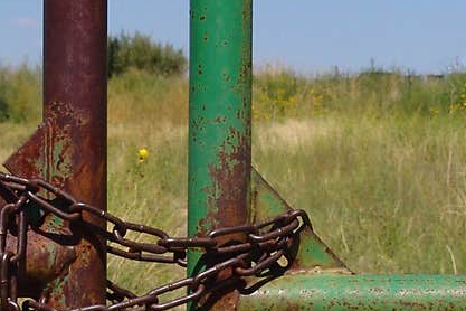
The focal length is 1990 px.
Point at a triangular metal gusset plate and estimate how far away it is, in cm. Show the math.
Location: (307, 236)
Opposite edges: (251, 170), (349, 273)
Span in pixels = sqrt((349 - 251)^2 + (273 - 170)^2) = 142 px
Real span ≈ 11.6 cm
Distance from the camera = focal length * real span / span in pixels = 1990 * 11.6 / 142 = 162.6 cm
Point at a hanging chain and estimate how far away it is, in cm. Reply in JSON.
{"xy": [143, 309], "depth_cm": 160.5}
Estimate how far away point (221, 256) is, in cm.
159.5
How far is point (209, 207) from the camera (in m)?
1.606
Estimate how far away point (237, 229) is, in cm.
158.4
